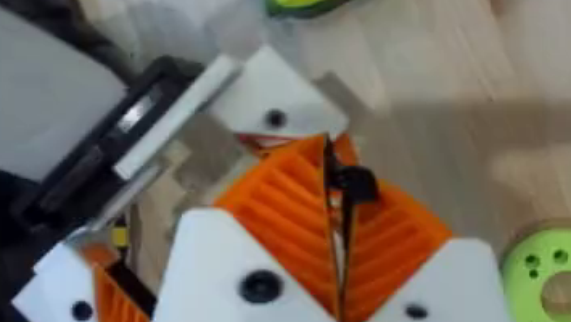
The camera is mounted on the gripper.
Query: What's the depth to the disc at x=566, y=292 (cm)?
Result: 40.9 cm
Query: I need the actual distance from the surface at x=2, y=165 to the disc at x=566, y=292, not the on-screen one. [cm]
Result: 36.5 cm
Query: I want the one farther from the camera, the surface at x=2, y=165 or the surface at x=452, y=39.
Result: the surface at x=452, y=39
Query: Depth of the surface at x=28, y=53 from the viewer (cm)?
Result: 22.9 cm
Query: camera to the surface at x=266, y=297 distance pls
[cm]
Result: 13.8 cm
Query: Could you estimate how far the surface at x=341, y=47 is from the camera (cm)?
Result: 42.7 cm
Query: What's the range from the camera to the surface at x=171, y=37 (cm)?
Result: 45.4 cm
